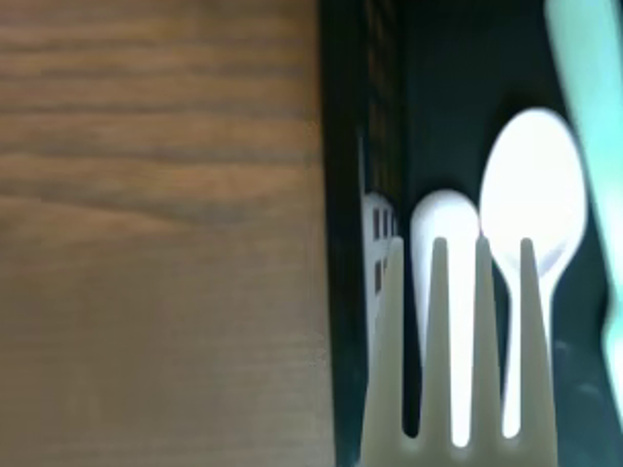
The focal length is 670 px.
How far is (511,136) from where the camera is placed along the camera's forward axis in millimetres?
205

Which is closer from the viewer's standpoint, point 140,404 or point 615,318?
point 615,318

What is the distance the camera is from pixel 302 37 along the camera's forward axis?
0.221 metres

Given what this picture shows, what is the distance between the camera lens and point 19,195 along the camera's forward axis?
23.8 centimetres

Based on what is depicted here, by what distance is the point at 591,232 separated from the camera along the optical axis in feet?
0.672

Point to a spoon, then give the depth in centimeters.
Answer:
(531, 197), 20.4 centimeters

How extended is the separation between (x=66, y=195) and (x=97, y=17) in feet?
0.189

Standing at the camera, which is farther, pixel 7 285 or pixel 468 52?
pixel 7 285

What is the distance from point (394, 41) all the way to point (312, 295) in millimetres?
85

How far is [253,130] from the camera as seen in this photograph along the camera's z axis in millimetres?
225

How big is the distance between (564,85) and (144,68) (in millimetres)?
135

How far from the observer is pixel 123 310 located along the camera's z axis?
9.22 inches

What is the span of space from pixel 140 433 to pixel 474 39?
170 millimetres

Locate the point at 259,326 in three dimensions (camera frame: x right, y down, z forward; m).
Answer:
(-0.016, 0.031, 0.227)

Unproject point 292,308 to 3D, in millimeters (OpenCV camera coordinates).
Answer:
(-6, 25, 224)

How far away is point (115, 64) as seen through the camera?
23.1 cm

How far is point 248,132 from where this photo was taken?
225 mm
